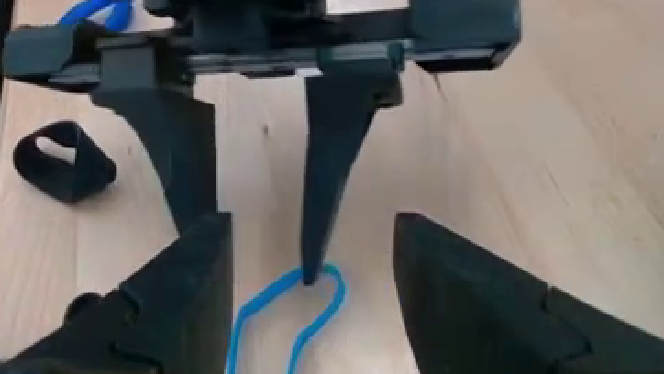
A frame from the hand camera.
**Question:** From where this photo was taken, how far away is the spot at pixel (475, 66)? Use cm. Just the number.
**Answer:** 20.7

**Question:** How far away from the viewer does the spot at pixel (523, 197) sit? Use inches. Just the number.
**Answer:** 10.1

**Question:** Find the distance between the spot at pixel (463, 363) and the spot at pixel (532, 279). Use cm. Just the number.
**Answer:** 1.5

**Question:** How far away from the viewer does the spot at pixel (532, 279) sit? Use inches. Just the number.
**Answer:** 3.3

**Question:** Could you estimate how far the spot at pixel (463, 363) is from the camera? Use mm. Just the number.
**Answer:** 84

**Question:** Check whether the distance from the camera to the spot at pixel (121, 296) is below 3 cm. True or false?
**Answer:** False

